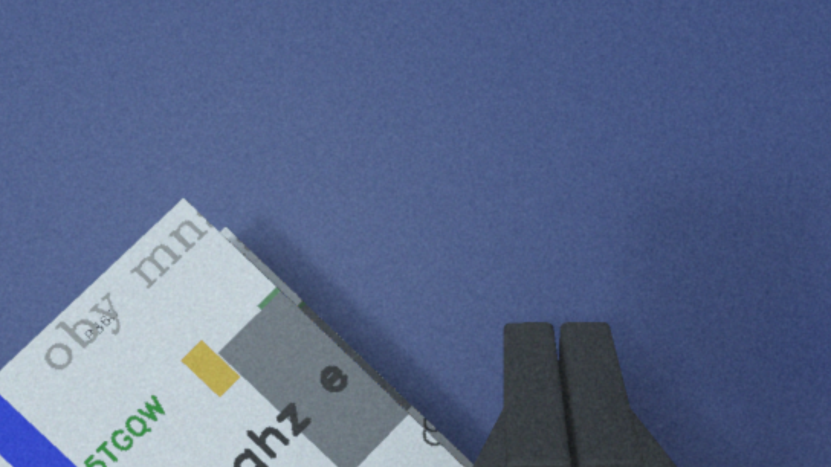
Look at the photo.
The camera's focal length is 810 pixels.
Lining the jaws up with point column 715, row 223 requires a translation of 4 cm right and 1 cm up.
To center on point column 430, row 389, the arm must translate left.
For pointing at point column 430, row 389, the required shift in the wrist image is down.
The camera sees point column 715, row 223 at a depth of 18 cm.
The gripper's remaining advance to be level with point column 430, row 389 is 2 cm.
